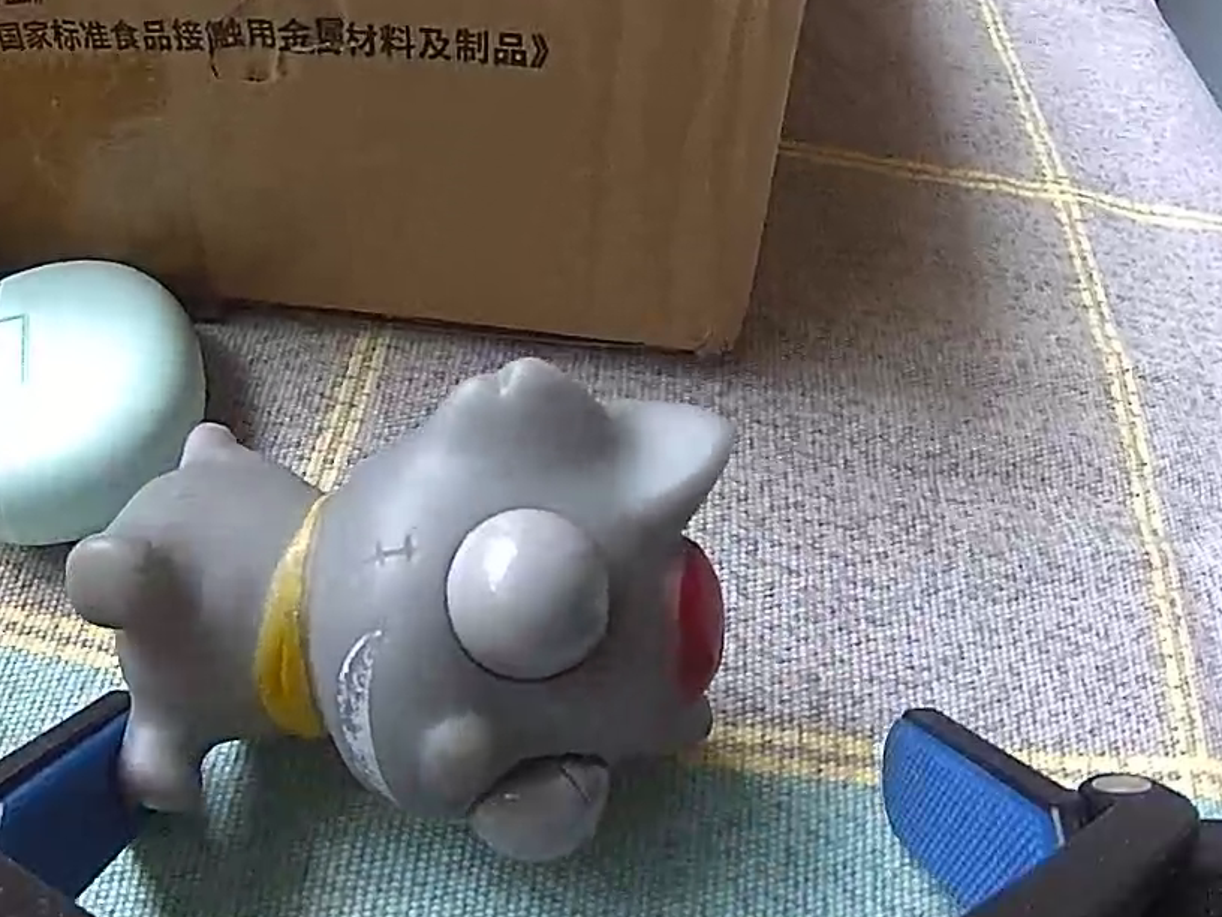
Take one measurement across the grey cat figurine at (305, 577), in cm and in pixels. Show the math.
True span ≈ 6.9 cm
Edge pixels: (77, 546), (722, 636)
Span in pixels = √((722 − 77)² + (636 − 546)²) = 651 px
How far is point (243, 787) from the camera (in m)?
0.148
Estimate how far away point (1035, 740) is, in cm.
15.5
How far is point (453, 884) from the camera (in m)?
0.140
